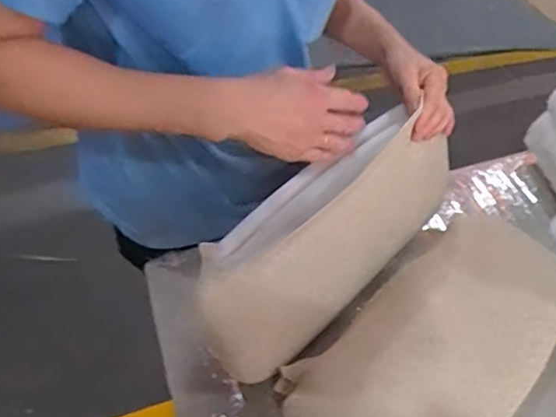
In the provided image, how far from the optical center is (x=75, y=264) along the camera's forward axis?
7.443 feet

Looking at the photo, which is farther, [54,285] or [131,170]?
[54,285]

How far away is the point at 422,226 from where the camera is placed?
922 mm

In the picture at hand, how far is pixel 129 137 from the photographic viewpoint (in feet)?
2.775

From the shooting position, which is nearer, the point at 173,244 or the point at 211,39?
the point at 211,39

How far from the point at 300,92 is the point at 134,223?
0.413 metres

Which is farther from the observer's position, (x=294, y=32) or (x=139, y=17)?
(x=294, y=32)

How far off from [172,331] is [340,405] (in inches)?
11.55

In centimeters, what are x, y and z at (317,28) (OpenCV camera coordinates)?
(5.4, -22.5, 75.7)

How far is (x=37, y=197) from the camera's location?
7.927ft

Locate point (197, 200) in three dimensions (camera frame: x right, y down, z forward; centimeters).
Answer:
(-10.9, -1.0, 90.7)

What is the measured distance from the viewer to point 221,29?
2.279ft

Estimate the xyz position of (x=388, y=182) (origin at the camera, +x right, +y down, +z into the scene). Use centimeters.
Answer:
(14.5, -3.4, 76.0)

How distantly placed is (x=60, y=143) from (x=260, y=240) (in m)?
2.154

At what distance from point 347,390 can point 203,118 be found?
1.121 ft

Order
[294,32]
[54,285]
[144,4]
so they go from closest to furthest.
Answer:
[144,4] → [294,32] → [54,285]

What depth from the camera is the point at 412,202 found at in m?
0.843

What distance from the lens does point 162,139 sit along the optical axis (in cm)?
84.8

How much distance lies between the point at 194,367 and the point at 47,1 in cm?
46.6

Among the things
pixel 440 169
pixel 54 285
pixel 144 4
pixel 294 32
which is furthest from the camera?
pixel 54 285

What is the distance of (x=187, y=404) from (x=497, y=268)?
45.3 centimetres

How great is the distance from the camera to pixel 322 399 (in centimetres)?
67.5

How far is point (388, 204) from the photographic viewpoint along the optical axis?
0.778 metres
